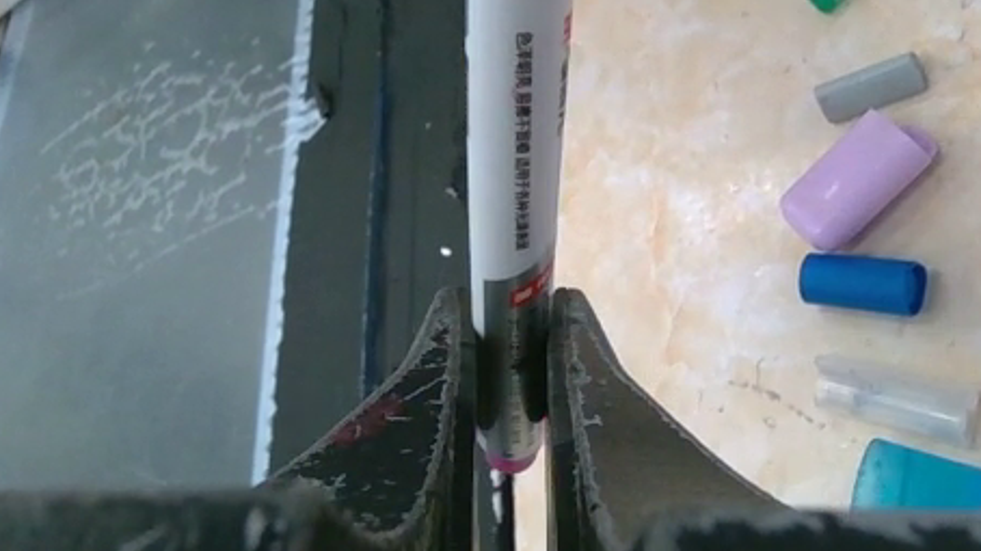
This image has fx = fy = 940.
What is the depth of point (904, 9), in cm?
29.1
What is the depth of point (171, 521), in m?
0.034
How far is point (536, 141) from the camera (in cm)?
10.0
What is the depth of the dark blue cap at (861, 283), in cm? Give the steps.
Actual size ≈ 3.3 cm
Edge pixels: (801, 278), (926, 290)
Apparent size = sqrt((926 - 801)^2 + (290 - 278)^2) = 126 px
Depth = focal length * actual size / apparent size = 940 * 3.3 / 126 = 24.6 cm
